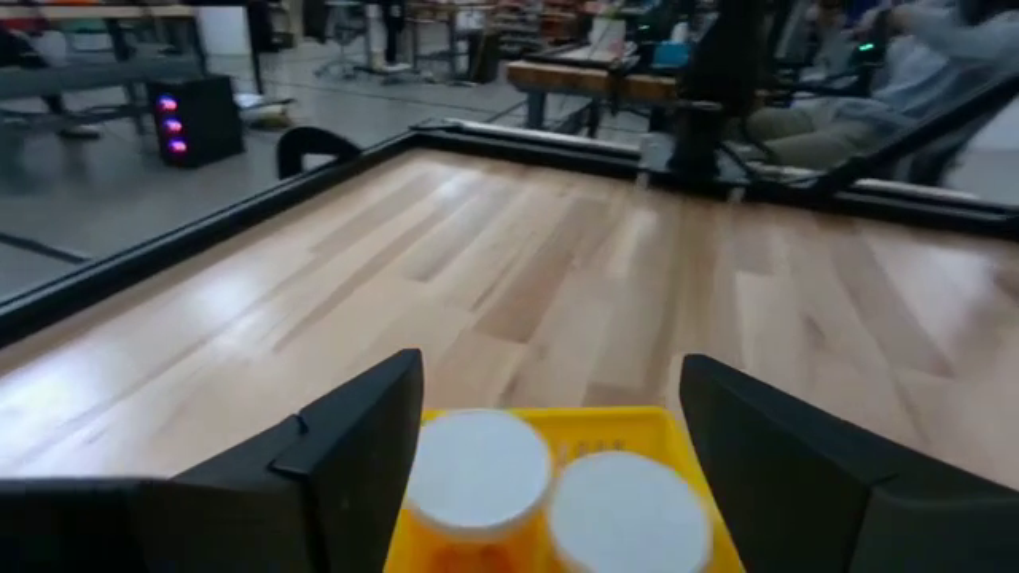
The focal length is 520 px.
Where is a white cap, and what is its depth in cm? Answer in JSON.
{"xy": [628, 518], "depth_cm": 14.8}
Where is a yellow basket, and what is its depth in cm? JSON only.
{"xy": [581, 430], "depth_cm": 19.9}
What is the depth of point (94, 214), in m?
2.51
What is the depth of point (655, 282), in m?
0.42
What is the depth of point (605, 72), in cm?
157.8
